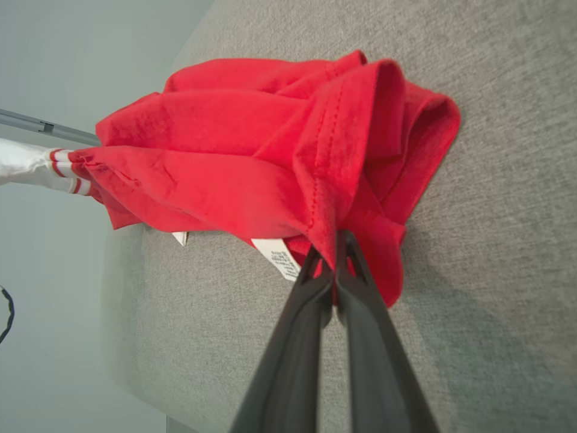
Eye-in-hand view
Input: For the garment at pixel (252,162) and the spot at (429,124), how much farther from the camera is the first?
A: 7 cm
B: 11 cm
C: 3 cm
D: 5 cm
Output: D
Input: Which object has the greater depth, the spot at (216,246) or the spot at (506,107)?
A: the spot at (506,107)
B: the spot at (216,246)
Output: B
Input: How far are the spot at (498,70) and the garment at pixel (252,162) from each other?
A: 84 cm
B: 11 cm
C: 42 cm
D: 21 cm
Output: B
Input: Give the depth of the spot at (125,318) relative to the camera.
A: 21 cm
B: 42 cm
Output: B
Input: How far is the spot at (485,124) located from the spot at (557,412)?
A: 3 cm
B: 9 cm
C: 4 cm
D: 6 cm
Output: B
Input: Would you say the spot at (485,124) sits under 19 cm away from the camera?
A: No
B: Yes
Output: B
